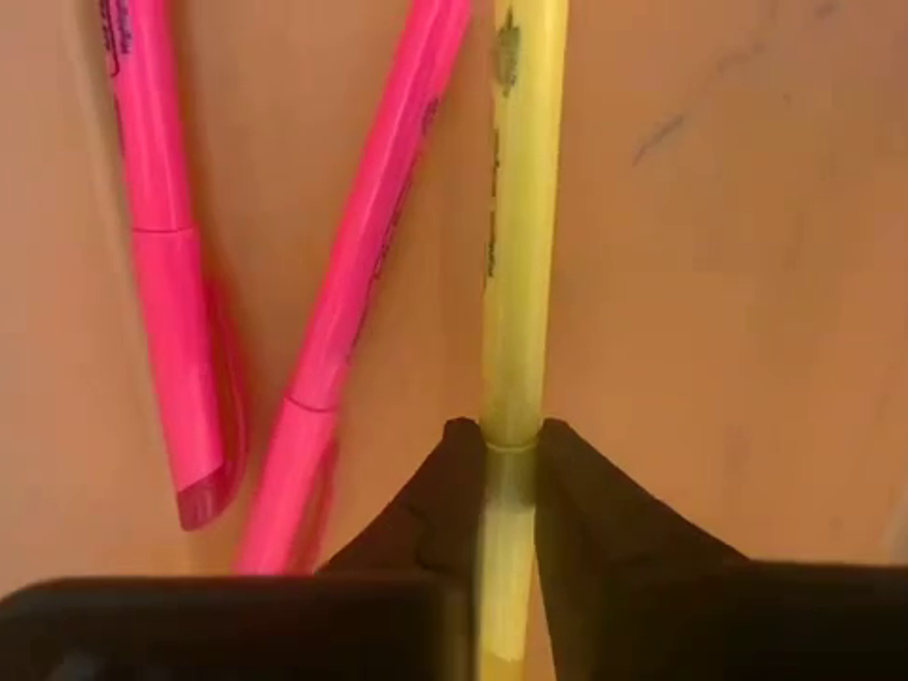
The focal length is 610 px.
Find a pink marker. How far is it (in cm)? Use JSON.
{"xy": [167, 252], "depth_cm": 10.6}
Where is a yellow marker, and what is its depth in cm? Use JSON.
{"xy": [515, 237], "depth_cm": 8.9}
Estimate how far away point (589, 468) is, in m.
0.085
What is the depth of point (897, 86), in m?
0.109
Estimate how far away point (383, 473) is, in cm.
13.9
